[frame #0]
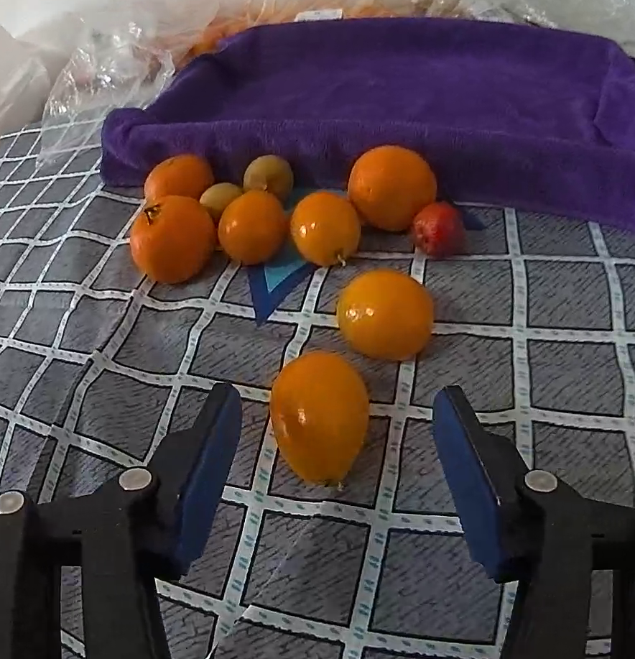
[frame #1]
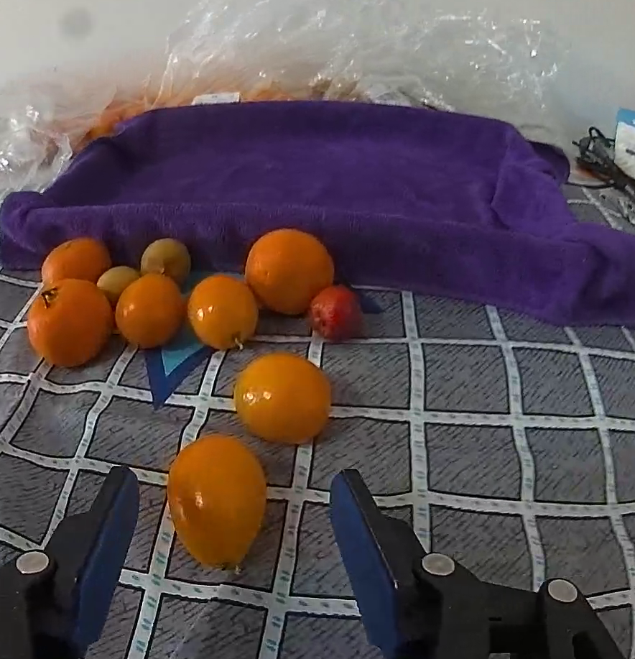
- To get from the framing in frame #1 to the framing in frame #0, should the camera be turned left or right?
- Left.
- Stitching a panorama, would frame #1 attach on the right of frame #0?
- Yes.
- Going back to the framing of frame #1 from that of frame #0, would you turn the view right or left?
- Right.
